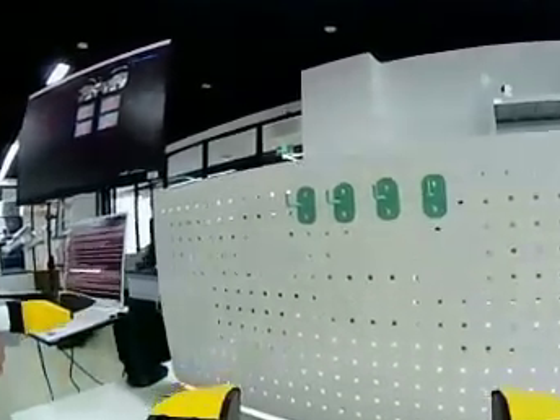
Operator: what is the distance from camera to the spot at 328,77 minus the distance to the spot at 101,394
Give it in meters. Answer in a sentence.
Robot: I'd say 2.56 m.
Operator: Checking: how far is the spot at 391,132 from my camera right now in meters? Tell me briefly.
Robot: 2.85 m, roughly.
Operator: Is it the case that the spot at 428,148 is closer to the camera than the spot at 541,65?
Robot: Yes
